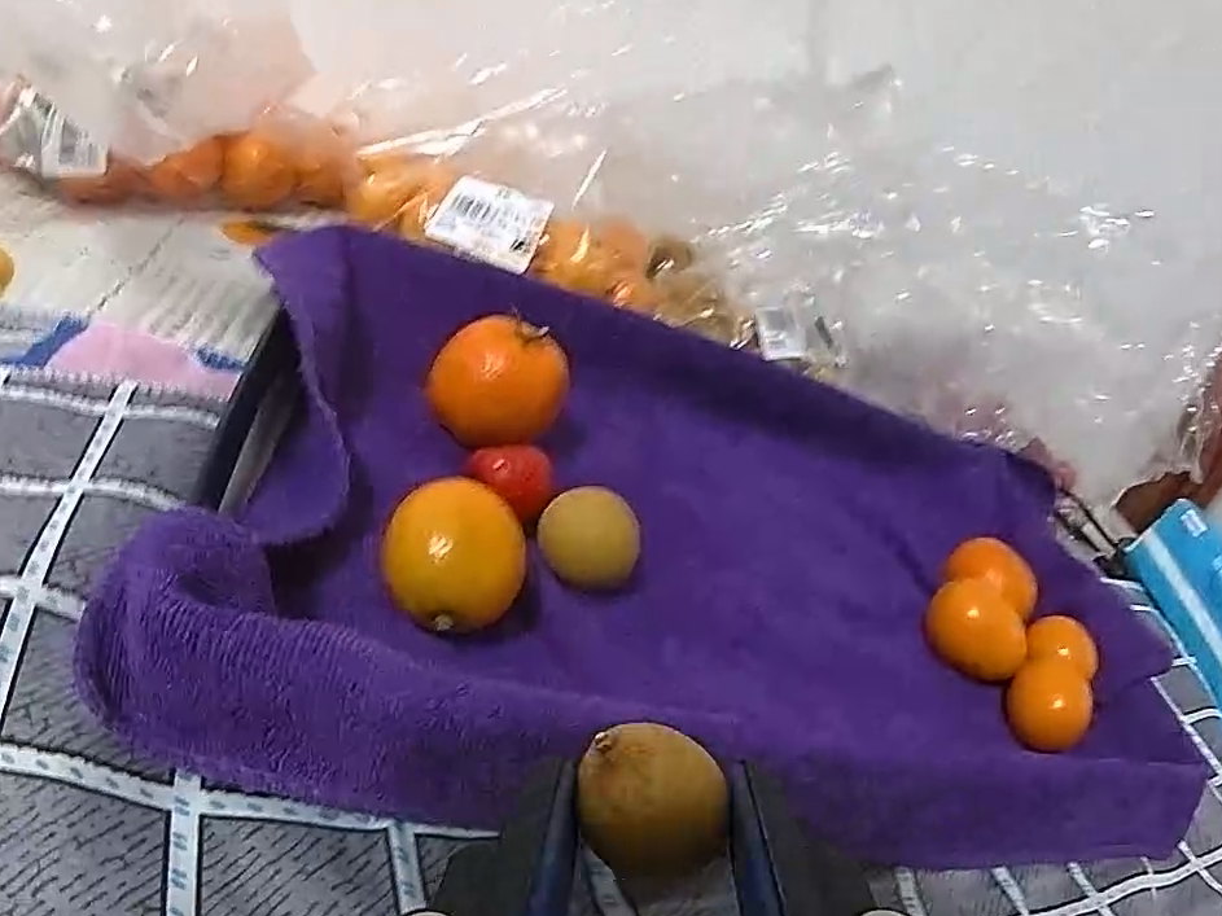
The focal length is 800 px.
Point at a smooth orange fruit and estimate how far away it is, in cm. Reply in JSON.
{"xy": [451, 539], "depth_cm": 16.6}
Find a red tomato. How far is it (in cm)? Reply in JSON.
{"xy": [516, 469], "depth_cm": 20.7}
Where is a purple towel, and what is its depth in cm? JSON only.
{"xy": [249, 651], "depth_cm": 11.7}
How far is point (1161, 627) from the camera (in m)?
0.389
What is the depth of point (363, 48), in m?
0.352
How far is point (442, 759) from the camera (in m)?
0.133
